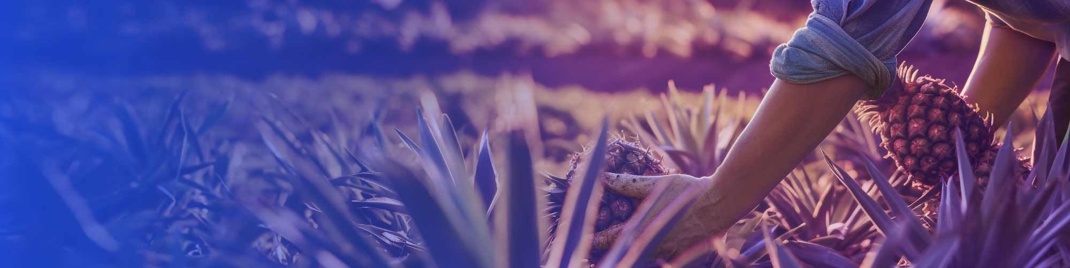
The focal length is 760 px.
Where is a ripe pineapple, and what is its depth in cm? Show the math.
Position in the image: (929, 127)
Edge pixels: (860, 102), (1027, 168)
Size in pixels = sqrt((1027 - 860)**2 + (168 - 102)**2) = 180 px
Physical size ~ 19.0 cm
Distance from the camera = focal length * physical size / size in pixels = 760 * 19.0 / 180 = 80.2 cm
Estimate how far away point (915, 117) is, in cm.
80.0
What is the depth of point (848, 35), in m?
0.63
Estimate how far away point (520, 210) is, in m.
0.41
